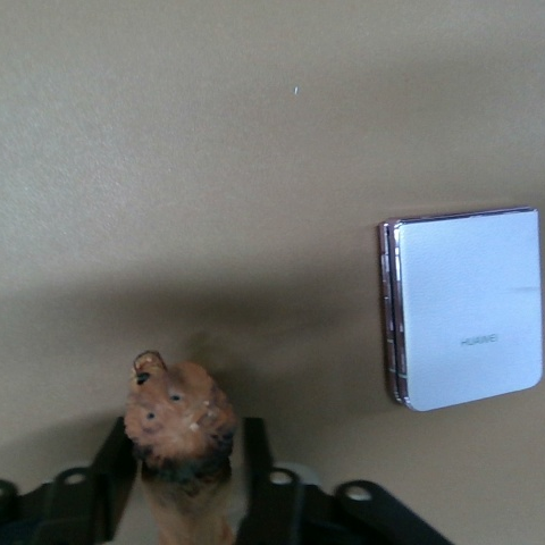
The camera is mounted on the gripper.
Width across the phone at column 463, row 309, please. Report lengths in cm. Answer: 7.7 cm
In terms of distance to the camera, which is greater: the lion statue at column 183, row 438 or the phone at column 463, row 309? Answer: the phone
